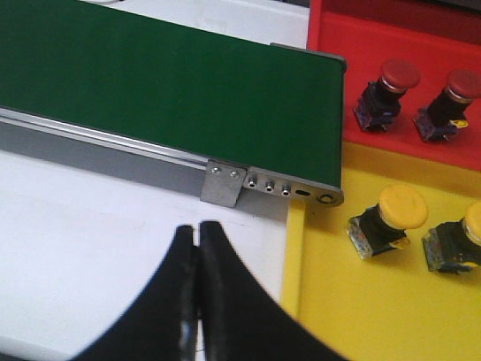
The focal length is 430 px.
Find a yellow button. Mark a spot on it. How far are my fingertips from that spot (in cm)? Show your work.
Where the fingertips would meet: at (206, 258), depth ~ 11.7 cm
Yellow button: at (403, 208), depth ~ 33.6 cm
Forward = object depth - fingertip depth = 33.6 - 11.7 = 21.9 cm
Right of the fingertips ~ 15.7 cm
Down from the fingertips ~ 2.1 cm
Total distance = sqrt(forward**2 + right**2 + down**2) = sqrt(21.9**2 + 15.7**2 + 2.1**2) = 27.0 cm
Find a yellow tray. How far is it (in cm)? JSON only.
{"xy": [381, 307], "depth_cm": 36.4}
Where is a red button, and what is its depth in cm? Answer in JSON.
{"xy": [401, 73], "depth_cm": 42.0}
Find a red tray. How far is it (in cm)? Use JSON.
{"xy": [368, 26], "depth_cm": 57.7}
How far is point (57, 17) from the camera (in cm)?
43.0
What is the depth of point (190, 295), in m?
0.080
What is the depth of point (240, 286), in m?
0.081
